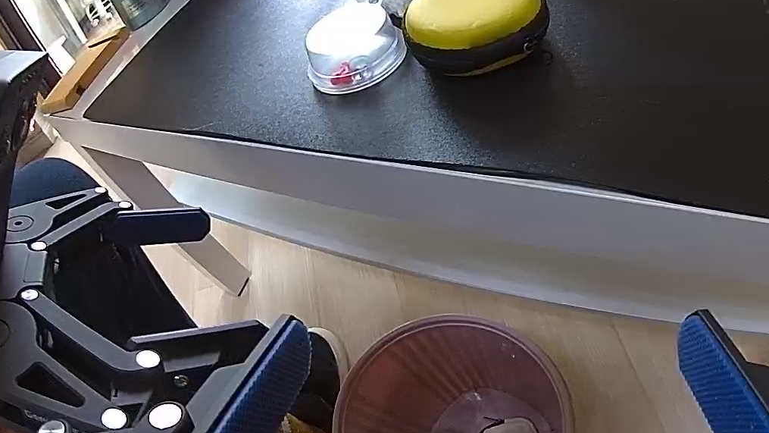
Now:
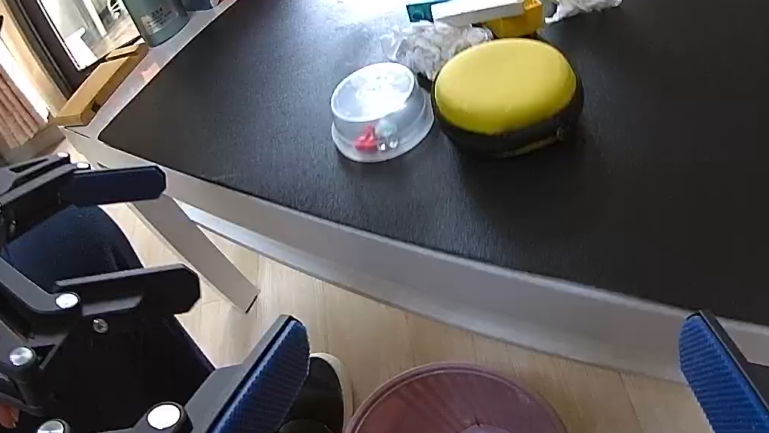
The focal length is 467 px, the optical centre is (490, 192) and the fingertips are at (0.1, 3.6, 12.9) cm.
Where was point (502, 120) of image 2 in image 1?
[469, 36]
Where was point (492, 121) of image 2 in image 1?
[460, 38]
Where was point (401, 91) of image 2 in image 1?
[372, 24]
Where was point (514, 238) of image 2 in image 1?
[486, 143]
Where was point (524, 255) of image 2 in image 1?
[497, 157]
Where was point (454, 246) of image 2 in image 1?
[428, 156]
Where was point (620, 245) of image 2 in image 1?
[593, 143]
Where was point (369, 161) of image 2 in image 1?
[344, 92]
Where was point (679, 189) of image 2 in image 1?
[648, 93]
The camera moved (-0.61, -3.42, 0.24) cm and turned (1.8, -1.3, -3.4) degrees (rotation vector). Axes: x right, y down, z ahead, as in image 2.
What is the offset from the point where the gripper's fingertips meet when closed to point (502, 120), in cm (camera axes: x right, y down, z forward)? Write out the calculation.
Match in image 1: (469, 36)
Lens distortion: too large to triangulate
Depth by eye ≈ 21.2 cm
Right of the camera = (x - centre x) × depth / focal length = (502 - 490) × 21.2 / 467 = 0.5 cm
Down from the camera = (y - centre y) × depth / focal length = (120 - 192) × 21.2 / 467 = -3.3 cm
From the fingertips = (right, down, depth) - fingertips = (0.5, -3.3, 21.2) - (0.1, 3.6, 12.9) = (0.4, -6.9, 8.3) cm
Is that point where the fingertips would close? no
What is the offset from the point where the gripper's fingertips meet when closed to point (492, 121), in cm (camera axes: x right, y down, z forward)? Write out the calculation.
Match in image 1: (460, 38)
Lens distortion: too large to triangulate
Depth by eye ≈ 21.2 cm
Right of the camera = (x - centre x) × depth / focal length = (492 - 490) × 21.2 / 467 = 0.1 cm
Down from the camera = (y - centre y) × depth / focal length = (121 - 192) × 21.2 / 467 = -3.2 cm
From the fingertips = (right, down, depth) - fingertips = (0.1, -3.2, 21.2) - (0.1, 3.6, 12.9) = (0.0, -6.8, 8.3) cm
Is that point where the fingertips would close? no
